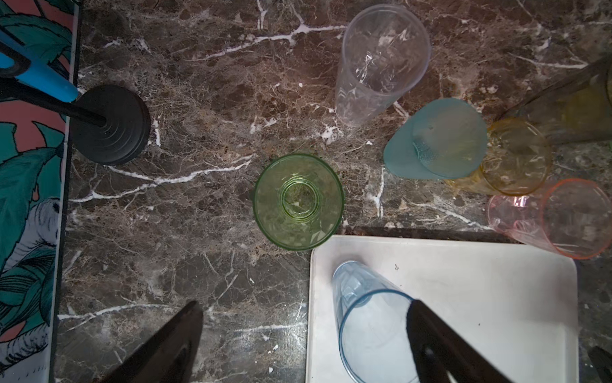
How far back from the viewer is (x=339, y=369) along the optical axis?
33.4 cm

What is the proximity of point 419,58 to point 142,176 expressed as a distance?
1.289 ft

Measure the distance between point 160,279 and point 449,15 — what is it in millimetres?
589

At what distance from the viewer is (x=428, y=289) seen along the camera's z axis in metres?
0.339

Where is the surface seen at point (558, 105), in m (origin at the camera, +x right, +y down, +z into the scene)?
(0.281, -0.089, 0.252)

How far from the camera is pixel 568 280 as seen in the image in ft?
1.119

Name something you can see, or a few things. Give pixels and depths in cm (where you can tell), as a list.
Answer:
- tall green glass (298,201)
- black round-based stand (110,124): 32.1 cm

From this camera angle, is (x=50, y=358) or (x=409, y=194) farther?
(x=50, y=358)

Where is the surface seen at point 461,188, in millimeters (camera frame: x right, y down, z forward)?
(226, -5, 330)

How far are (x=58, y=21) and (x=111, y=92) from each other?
186 millimetres

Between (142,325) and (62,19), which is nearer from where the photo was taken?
(142,325)

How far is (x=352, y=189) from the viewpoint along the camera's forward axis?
34.6 cm

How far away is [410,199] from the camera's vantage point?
1.135 ft

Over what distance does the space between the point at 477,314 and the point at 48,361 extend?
0.688 meters

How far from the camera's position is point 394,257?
1.114 ft

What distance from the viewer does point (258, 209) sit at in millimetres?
208

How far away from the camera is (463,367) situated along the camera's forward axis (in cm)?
6.5
